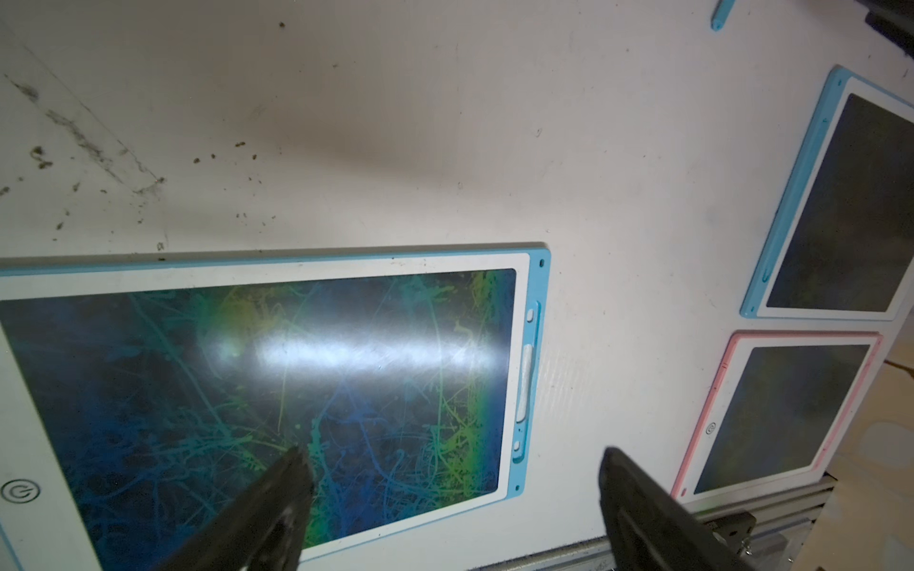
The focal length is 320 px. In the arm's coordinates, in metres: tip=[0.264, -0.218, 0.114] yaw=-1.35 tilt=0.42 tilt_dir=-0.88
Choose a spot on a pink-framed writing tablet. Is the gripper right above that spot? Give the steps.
Pink-framed writing tablet: at (791, 381)
Where the gripper would land: (391, 330)
Offset right in the picture ≈ 0.418 m
Offset up in the picture ≈ -0.119 m
Picture right, in the arm's axes = (cos(yaw), sin(yaw)) = (cos(-1.35), sin(-1.35)) = (0.219, -0.976)
Picture up, in the arm's axes = (-sin(yaw), cos(yaw)) = (0.976, 0.219)
Move = offset right × picture right + offset up × picture up = 0.418 × (0.219, -0.976) + (-0.119) × (0.976, 0.219) = (-0.025, -0.434) m
Goal = tip + move = (0.264, -0.218) + (-0.025, -0.434) = (0.239, -0.652) m
Distance to move = √((-0.025)² + (-0.434)²) = 0.435 m
Lined up (within 0.02 m)? 0.435 ≥ 0.02, so no
